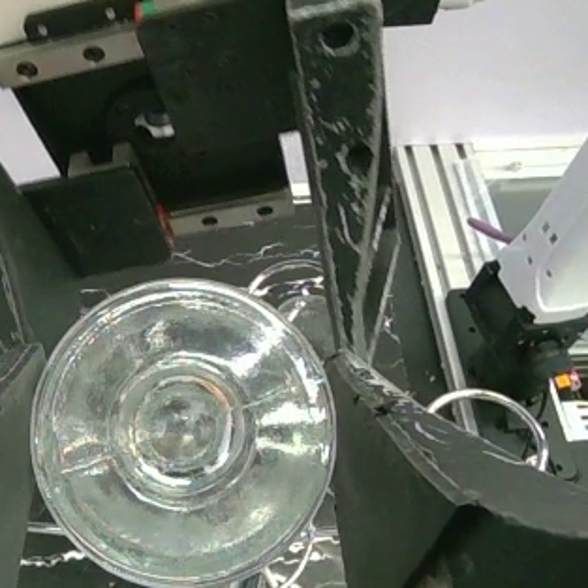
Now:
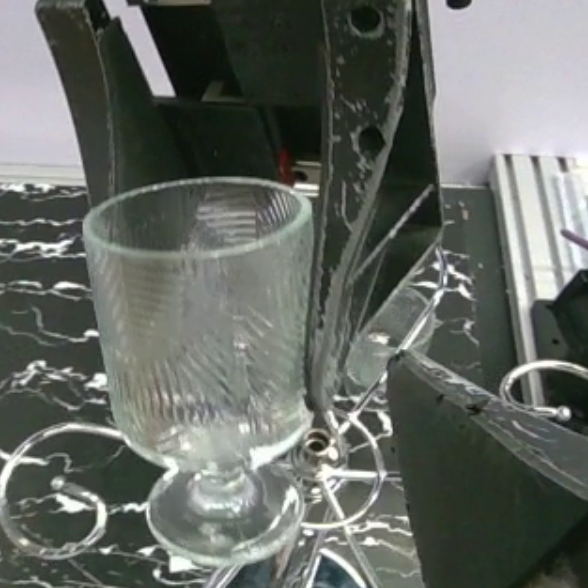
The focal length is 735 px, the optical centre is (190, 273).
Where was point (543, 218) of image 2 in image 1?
[448, 207]
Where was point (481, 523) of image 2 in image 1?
on the gripper
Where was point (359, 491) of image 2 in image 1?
hidden
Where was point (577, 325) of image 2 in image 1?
[488, 317]
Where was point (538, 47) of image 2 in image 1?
[425, 41]
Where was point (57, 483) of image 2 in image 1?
out of view
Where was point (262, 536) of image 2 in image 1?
moved
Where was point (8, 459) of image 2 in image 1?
out of view
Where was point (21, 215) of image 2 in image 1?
out of view
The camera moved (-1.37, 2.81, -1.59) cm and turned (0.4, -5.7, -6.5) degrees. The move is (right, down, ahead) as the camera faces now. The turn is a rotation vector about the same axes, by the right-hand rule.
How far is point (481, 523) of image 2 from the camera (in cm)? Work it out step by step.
In image 1: it moves with the camera, so can't triangulate
Estimated depth ≈ 10.1 cm
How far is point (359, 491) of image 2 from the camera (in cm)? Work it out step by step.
In image 1: hidden, so can't triangulate
Estimated depth ≈ 62.3 cm
